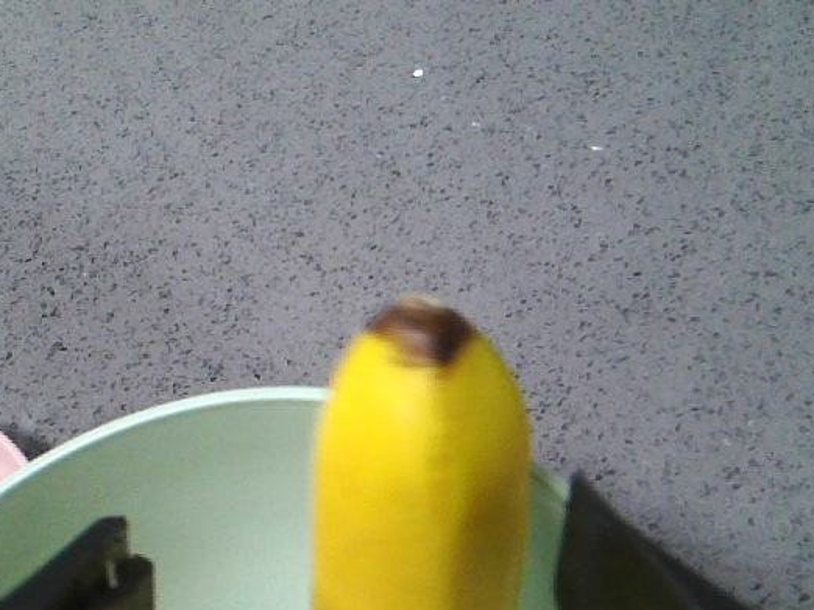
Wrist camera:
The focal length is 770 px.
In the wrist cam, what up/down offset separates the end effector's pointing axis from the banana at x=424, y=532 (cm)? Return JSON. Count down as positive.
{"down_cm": -0.8}
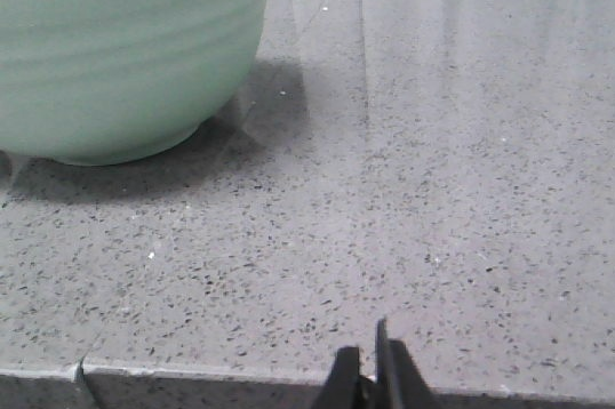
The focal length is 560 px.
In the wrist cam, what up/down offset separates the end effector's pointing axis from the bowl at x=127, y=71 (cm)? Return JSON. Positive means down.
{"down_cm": -5.2}
